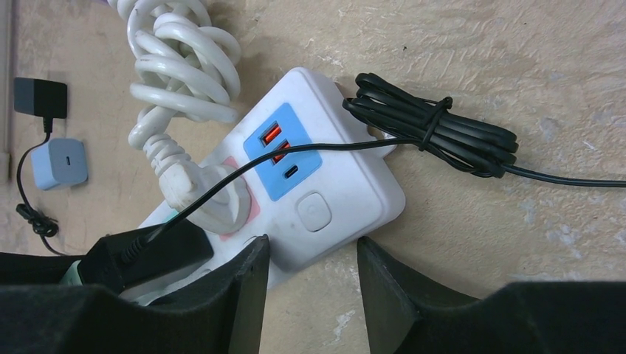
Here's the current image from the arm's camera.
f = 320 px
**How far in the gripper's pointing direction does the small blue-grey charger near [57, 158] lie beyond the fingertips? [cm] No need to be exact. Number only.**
13

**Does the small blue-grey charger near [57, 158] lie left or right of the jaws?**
left

